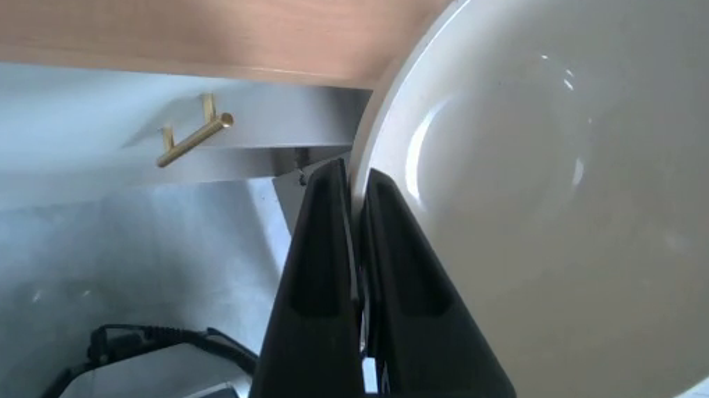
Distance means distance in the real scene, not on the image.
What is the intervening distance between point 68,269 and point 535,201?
2.814ft

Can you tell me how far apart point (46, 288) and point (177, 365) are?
27.5 cm

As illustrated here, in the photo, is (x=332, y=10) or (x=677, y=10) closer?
(x=677, y=10)

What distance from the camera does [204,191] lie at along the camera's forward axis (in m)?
0.97

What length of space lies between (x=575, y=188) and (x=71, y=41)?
19.1 cm

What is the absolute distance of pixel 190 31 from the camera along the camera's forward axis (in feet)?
0.62

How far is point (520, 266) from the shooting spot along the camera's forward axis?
6.70 inches

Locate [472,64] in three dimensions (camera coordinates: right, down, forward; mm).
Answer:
(37, -42, 145)

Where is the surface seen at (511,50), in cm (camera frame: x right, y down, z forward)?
(4.9, -4.7, 14.7)

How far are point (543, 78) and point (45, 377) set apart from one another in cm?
91.6

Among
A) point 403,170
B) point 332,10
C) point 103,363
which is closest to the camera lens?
point 403,170

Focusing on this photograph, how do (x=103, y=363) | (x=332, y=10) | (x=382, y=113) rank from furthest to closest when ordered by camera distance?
(x=103, y=363) > (x=332, y=10) > (x=382, y=113)

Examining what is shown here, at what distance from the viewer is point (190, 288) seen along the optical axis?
940 mm

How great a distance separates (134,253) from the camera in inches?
34.05

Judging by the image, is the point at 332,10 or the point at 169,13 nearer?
the point at 169,13

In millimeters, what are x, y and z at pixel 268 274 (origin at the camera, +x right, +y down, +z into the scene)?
(-208, 183, 1078)

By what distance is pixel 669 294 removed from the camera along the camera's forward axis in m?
0.16

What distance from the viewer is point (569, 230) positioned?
17.2cm

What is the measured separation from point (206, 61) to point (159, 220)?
2.594 ft

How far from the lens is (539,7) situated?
0.14m

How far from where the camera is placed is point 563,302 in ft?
0.55

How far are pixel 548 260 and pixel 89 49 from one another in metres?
0.18

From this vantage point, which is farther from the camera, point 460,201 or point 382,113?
point 460,201
